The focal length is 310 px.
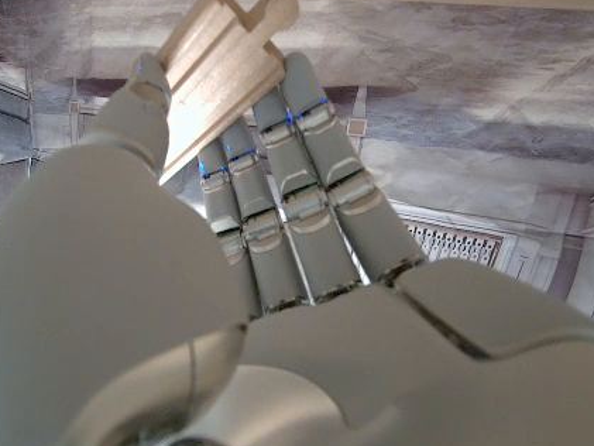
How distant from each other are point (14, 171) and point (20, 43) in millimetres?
294

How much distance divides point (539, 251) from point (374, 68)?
1.128ft

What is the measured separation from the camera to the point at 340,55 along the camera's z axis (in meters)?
0.540

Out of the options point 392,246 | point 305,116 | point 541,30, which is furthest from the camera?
point 541,30

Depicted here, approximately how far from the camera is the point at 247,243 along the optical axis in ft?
0.392

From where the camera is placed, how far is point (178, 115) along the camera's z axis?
5.06 inches

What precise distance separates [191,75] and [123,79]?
24.06 inches

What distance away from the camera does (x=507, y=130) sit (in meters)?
0.524

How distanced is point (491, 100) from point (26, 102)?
97.5cm

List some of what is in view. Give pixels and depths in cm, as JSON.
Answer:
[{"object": "winder", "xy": [226, 41], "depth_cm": 11.3}]

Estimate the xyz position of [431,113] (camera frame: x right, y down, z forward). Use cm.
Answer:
(19.2, -15.0, 52.9)

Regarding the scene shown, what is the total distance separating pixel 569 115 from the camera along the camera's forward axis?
521 mm

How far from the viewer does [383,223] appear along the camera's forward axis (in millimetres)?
103

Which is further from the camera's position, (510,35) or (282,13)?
(510,35)

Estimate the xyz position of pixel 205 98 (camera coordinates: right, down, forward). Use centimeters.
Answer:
(-3.8, -4.7, 12.5)

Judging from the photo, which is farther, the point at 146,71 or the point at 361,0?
the point at 361,0

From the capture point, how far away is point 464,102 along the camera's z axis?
525mm

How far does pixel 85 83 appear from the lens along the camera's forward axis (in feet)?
2.011
